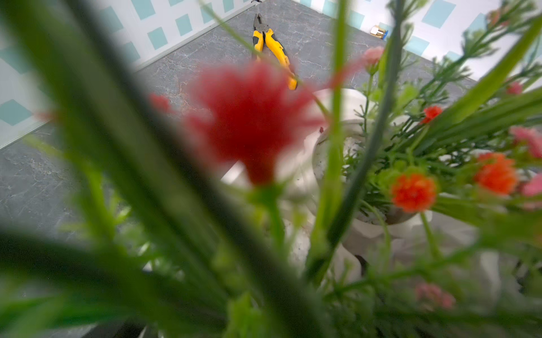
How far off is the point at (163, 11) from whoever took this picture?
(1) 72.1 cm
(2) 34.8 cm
2
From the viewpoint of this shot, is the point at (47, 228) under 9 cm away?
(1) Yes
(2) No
2
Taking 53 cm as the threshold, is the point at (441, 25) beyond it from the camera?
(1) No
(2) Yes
1
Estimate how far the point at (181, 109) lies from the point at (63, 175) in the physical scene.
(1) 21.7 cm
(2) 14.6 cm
2
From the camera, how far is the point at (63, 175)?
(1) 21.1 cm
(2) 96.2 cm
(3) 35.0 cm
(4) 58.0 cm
1
